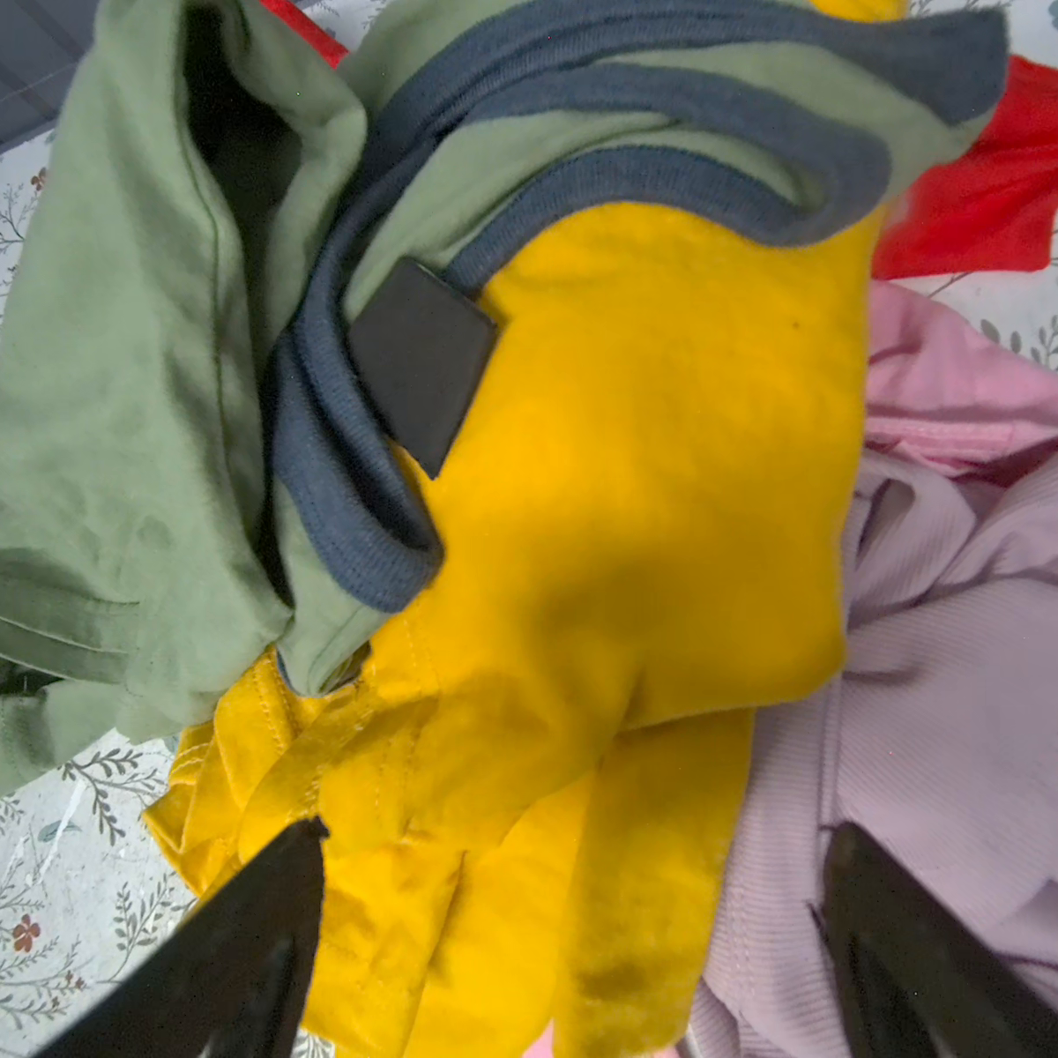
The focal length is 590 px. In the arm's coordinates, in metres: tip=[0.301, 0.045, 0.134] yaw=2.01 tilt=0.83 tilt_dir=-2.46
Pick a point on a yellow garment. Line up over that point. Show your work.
Yellow garment: at (525, 765)
Where the gripper would land: (625, 811)
Offset right in the picture ≈ -0.022 m
Offset up in the picture ≈ 0.010 m
Picture right, in the arm's axes = (cos(yaw), sin(yaw)) = (cos(2.01), sin(2.01)) = (-0.425, 0.905)
Picture up, in the arm's axes = (-sin(yaw), cos(yaw)) = (-0.905, -0.425)
Move = offset right × picture right + offset up × picture up = -0.022 × (-0.425, 0.905) + 0.010 × (-0.905, -0.425) = (0.000, -0.024) m
Goal = tip + move = (0.301, 0.045) + (0.000, -0.024) = (0.301, 0.021) m
Length of the move = √(0.000² + (-0.024)²) = 0.024 m
Lined up to begin with (within 0.02 m)? 0.024 ≥ 0.02, so no
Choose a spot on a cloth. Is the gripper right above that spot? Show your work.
Cloth: at (978, 214)
Where the gripper would land: (625, 811)
Offset right in the picture ≈ 0.129 m
Offset up in the picture ≈ 0.185 m
Picture right, in the arm's axes = (cos(yaw), sin(yaw)) = (cos(2.01), sin(2.01)) = (-0.425, 0.905)
Picture up, in the arm's axes = (-sin(yaw), cos(yaw)) = (-0.905, -0.425)
Move = offset right × picture right + offset up × picture up = 0.129 × (-0.425, 0.905) + 0.185 × (-0.905, -0.425) = (-0.222, 0.038) m
Goal = tip + move = (0.301, 0.045) + (-0.222, 0.038) = (0.079, 0.083) m
Length of the move = √((-0.222)² + 0.038²) = 0.225 m
Lined up (within 0.02 m)? 0.225 ≥ 0.02, so no
